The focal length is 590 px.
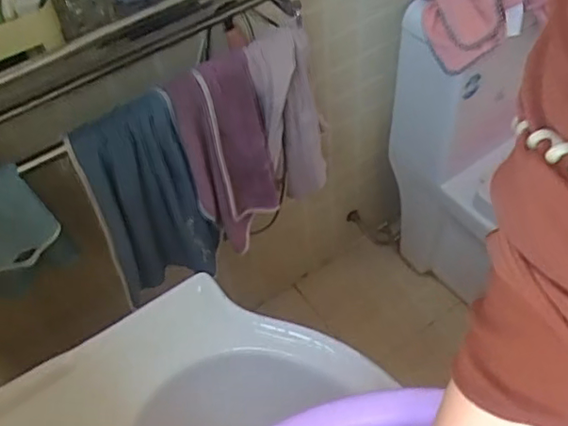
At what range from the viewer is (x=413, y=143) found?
1.079m

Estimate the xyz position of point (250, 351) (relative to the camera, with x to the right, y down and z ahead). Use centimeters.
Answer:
(-3.7, 15.0, 64.2)

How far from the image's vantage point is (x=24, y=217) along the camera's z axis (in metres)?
0.723

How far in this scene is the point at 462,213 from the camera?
1192 mm

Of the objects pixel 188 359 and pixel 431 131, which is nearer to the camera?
pixel 188 359

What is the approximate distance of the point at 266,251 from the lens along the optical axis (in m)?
1.357

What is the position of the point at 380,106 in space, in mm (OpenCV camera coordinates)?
(193, -213, 1183)

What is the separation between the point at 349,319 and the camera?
1370mm

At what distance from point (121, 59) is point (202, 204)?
0.770 feet

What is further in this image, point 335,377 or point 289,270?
point 289,270

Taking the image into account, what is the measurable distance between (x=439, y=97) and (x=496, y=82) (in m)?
0.129

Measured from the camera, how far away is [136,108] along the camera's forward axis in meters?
0.729

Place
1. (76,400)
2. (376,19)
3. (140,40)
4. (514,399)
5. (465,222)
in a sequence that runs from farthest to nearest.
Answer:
1. (465,222)
2. (376,19)
3. (140,40)
4. (76,400)
5. (514,399)

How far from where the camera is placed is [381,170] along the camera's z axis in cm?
135.3

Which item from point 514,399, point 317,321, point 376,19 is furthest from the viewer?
point 317,321

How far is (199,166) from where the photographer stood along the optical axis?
0.836 metres

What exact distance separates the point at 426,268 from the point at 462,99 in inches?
21.19

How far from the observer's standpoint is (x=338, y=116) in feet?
3.756

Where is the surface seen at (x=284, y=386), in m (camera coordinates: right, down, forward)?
(0.000, 0.192, 0.651)

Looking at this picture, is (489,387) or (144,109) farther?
(144,109)

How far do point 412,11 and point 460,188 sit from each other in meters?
0.367

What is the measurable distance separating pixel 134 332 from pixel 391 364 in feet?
2.827

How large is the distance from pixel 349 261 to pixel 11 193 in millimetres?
955
